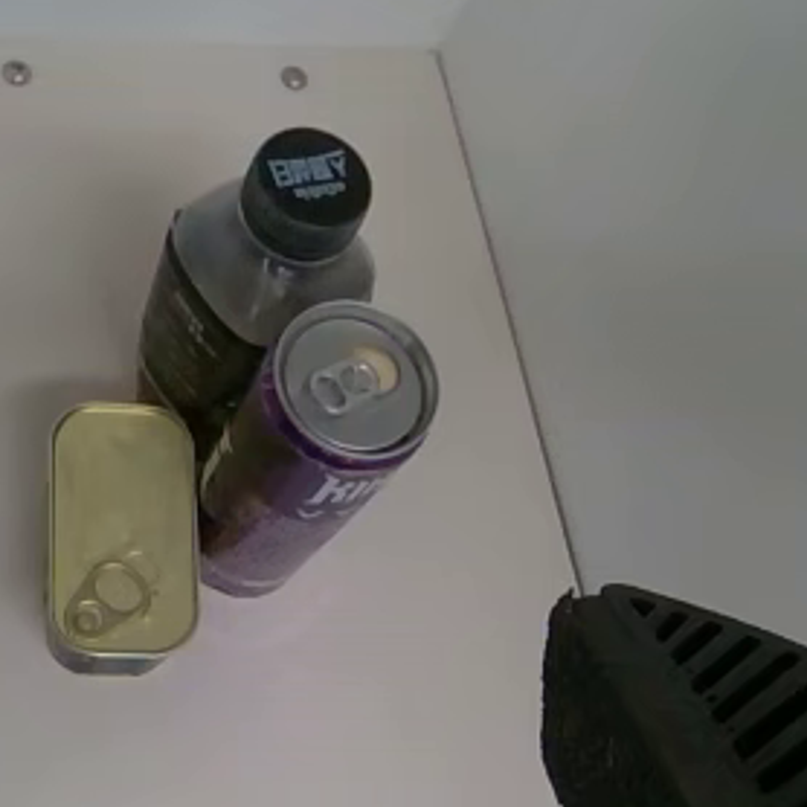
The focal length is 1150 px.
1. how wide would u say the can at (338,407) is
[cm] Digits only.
5.1
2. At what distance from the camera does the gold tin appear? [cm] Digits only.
43.6
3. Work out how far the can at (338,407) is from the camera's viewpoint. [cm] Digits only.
35.1
